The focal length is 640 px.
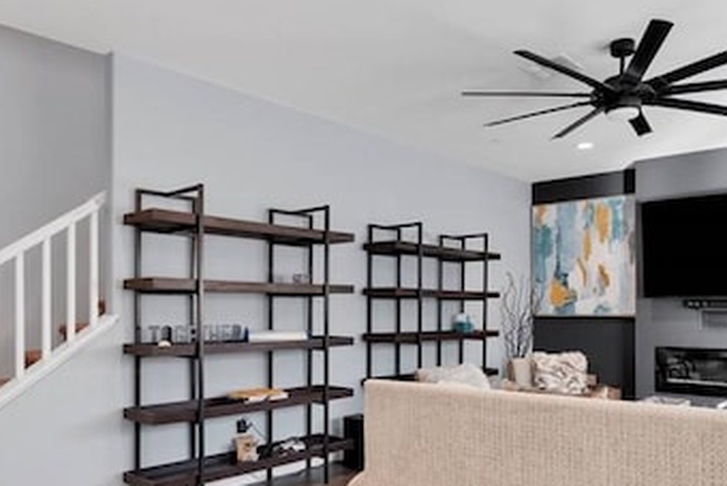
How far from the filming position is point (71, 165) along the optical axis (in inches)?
184

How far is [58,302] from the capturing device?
4485mm

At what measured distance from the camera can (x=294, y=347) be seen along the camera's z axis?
4087 millimetres

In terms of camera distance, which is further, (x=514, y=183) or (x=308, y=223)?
(x=514, y=183)

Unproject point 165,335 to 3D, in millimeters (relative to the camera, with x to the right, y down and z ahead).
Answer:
(-1097, 529, 3689)

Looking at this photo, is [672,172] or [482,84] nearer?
[482,84]

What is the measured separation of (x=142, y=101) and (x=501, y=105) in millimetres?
2281

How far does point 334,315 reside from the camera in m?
4.78

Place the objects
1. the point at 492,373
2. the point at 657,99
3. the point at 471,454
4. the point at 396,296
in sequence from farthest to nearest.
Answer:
the point at 492,373, the point at 396,296, the point at 657,99, the point at 471,454

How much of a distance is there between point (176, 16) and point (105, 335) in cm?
169

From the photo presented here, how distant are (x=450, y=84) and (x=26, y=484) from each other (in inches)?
126

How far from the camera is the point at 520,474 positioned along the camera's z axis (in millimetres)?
1423

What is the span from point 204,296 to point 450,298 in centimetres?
228

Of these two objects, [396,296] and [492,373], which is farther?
[492,373]

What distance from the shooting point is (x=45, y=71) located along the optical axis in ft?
15.3

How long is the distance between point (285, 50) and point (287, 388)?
85.7 inches

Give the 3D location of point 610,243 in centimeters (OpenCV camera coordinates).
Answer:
(249, 0, 621)

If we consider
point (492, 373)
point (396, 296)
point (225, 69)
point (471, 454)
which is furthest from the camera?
point (492, 373)

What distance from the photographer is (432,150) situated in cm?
569

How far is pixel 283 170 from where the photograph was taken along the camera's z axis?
454 cm

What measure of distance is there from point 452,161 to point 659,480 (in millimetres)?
4921

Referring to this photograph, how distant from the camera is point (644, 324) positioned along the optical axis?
5775 millimetres

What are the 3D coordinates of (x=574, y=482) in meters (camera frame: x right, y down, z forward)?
(0.47, 0.53, 1.33)
